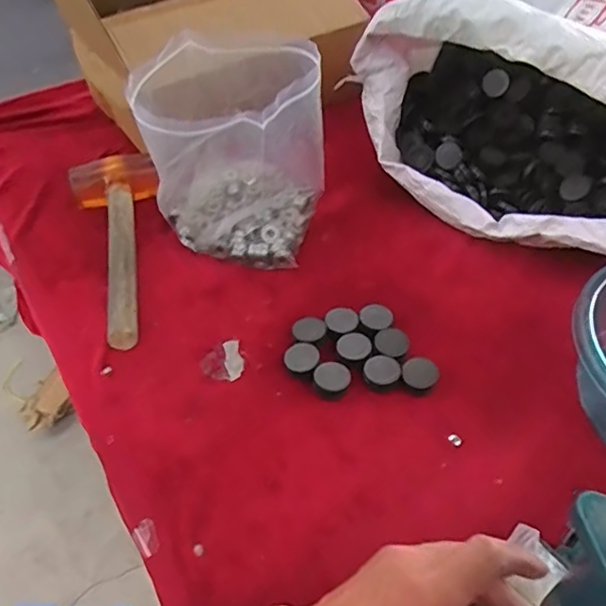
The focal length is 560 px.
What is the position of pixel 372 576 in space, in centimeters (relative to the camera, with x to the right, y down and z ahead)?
(3.8, 15.0, 30.9)

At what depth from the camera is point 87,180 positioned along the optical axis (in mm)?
693

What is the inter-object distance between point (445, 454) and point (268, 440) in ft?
0.489

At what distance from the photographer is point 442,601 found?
28.0 cm

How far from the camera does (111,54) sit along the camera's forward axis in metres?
0.773

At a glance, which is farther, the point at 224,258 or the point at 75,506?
the point at 75,506

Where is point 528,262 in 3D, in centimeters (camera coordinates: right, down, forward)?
(25.6, -4.7, 63.9)

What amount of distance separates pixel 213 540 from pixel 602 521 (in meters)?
0.288

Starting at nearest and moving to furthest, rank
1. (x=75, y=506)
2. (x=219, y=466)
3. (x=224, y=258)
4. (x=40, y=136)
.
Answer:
(x=219, y=466), (x=224, y=258), (x=40, y=136), (x=75, y=506)

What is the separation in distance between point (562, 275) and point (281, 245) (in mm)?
311

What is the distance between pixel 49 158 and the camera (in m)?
0.789

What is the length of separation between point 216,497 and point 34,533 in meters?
0.956

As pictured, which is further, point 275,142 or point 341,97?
point 341,97

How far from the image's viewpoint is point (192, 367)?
53.6 centimetres

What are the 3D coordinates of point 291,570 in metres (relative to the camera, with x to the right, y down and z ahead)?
(-0.009, 0.196, 0.410)

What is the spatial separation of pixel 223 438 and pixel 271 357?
9.5cm

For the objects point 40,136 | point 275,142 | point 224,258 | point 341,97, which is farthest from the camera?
point 40,136

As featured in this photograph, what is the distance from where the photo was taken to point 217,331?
56.4cm

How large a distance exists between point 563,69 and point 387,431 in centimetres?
39.6

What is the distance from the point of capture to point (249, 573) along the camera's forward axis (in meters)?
0.409

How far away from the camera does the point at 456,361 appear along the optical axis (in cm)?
53.6

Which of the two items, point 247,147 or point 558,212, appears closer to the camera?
point 247,147

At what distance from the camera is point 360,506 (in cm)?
43.6
